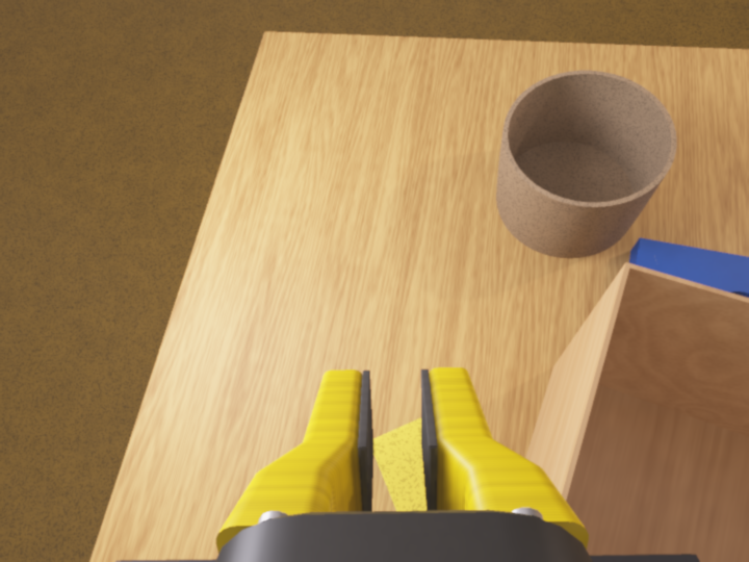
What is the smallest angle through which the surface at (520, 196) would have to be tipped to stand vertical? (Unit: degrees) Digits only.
0
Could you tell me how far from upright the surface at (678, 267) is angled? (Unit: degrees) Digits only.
90
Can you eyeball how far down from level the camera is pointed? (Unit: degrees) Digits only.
66
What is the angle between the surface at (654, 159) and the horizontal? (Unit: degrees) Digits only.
89
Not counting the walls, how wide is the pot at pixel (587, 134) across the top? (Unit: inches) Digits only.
4.5
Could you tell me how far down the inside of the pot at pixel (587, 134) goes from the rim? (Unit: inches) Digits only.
3.3
